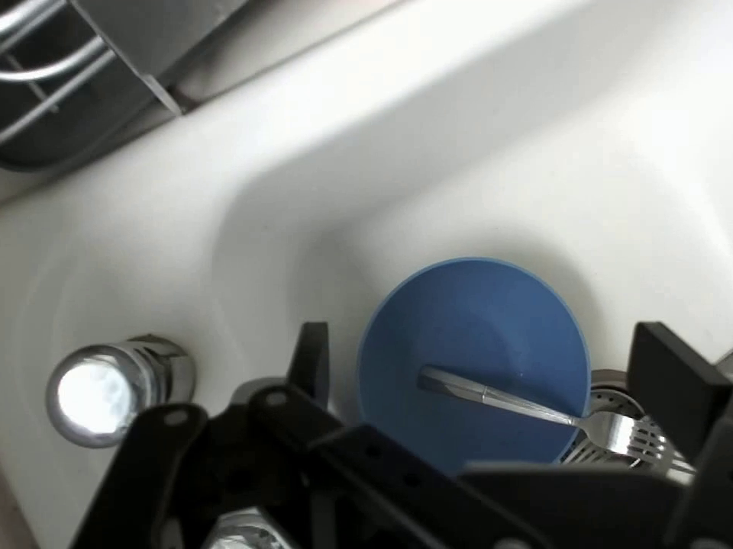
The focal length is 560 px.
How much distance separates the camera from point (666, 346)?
0.139 m

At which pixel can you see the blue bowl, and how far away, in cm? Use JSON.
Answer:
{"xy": [479, 320], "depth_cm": 46.2}

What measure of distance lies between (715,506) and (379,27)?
0.275m

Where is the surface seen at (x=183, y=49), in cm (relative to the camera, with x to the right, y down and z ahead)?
(-7.7, -9.5, 23.8)

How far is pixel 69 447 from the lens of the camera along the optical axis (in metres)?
0.268

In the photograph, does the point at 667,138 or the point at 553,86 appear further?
the point at 667,138

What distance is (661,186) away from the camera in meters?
0.462

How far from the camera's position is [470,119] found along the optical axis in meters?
0.372

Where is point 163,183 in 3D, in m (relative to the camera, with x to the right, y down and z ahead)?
(-0.102, -0.046, 0.284)

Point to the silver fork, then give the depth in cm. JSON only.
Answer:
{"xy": [524, 404], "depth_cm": 43.5}

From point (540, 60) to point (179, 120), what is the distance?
214 mm

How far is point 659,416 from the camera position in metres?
0.142

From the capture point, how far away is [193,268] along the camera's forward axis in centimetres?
28.3

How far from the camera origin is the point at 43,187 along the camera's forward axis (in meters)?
0.281

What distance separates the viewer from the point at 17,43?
0.819 ft

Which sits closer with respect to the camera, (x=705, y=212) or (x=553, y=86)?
(x=553, y=86)

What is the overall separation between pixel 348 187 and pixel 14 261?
0.196 metres

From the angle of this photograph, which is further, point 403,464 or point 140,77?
point 140,77

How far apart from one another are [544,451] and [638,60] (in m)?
0.299
